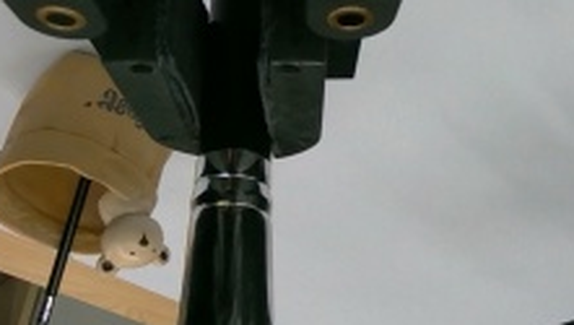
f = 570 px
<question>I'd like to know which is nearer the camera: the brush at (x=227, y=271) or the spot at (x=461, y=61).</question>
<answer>the brush at (x=227, y=271)</answer>
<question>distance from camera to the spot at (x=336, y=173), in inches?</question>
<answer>around 14.5 inches</answer>
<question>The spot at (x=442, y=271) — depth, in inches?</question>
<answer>around 18.4 inches</answer>
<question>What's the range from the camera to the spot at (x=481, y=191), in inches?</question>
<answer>around 15.2 inches</answer>
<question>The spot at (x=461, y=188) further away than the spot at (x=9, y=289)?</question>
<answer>no</answer>
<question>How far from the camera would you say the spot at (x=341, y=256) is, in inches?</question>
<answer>around 17.6 inches</answer>
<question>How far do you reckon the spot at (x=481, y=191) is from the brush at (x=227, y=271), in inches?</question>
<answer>around 13.6 inches</answer>
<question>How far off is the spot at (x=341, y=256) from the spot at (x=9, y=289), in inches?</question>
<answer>around 57.6 inches</answer>
